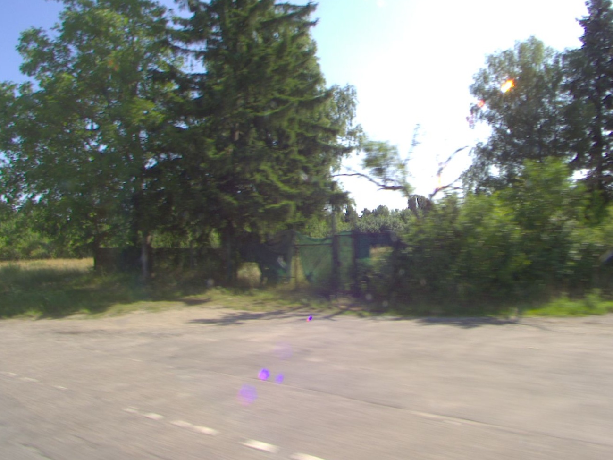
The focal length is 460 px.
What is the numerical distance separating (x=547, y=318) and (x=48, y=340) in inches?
434

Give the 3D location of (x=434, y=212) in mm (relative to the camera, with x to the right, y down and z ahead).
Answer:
(4208, -548, 14813)

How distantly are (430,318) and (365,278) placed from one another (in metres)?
3.42

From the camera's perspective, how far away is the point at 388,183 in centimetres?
1417

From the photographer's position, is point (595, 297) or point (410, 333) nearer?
point (410, 333)

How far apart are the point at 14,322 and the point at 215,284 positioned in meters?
7.05

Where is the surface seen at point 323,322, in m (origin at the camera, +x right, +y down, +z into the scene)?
(0.43, 2.11, 10.84)

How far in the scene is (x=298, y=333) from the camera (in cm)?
972

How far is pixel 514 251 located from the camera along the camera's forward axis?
12.6 metres

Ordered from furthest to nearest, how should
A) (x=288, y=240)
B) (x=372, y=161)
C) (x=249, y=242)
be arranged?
1. (x=249, y=242)
2. (x=288, y=240)
3. (x=372, y=161)

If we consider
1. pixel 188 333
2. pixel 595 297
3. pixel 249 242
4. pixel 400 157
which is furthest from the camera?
pixel 249 242

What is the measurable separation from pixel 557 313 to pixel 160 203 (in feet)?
46.9

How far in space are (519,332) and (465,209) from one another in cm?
537

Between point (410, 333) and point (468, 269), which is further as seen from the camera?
point (468, 269)

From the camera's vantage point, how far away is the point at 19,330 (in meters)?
11.0

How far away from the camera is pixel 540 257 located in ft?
41.2

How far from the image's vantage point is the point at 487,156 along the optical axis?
1328 inches

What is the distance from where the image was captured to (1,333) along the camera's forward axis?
34.6 ft

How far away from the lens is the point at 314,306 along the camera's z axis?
12.8 m

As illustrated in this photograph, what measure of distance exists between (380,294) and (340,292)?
1.54 m

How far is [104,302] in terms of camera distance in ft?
48.4

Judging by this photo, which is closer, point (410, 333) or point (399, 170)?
point (410, 333)

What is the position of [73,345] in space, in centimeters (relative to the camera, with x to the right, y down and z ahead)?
(-432, 208, 905)
